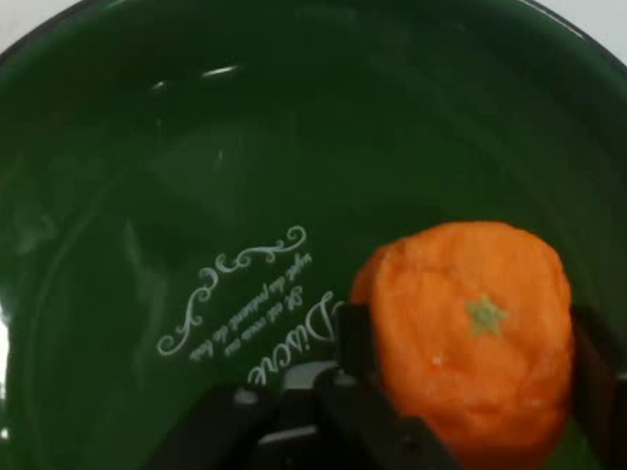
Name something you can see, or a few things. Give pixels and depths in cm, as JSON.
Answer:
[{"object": "bright orange toy orange", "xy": [476, 343], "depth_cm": 16.5}, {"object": "dark green plate", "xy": [86, 210], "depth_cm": 24.8}]

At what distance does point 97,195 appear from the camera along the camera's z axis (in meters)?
0.25

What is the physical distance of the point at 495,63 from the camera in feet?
0.82

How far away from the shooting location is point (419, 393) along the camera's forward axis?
0.531 feet

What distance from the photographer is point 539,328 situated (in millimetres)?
168

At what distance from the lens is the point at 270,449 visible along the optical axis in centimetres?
13.1

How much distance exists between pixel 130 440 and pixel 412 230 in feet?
0.31

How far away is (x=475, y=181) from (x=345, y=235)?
1.62 inches

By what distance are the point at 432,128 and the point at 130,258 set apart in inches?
3.76

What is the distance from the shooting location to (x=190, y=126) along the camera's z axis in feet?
0.84

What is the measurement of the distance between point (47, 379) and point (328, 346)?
0.07 meters

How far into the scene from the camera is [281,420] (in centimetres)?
13.9

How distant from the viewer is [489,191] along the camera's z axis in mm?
248

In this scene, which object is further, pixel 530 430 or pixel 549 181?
pixel 549 181

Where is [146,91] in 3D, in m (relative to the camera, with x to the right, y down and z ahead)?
(-0.050, -0.043, 0.256)

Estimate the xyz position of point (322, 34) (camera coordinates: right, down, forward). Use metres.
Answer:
(0.003, -0.061, 0.258)

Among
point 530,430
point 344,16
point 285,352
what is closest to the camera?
point 530,430

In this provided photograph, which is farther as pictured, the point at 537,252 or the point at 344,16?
the point at 344,16
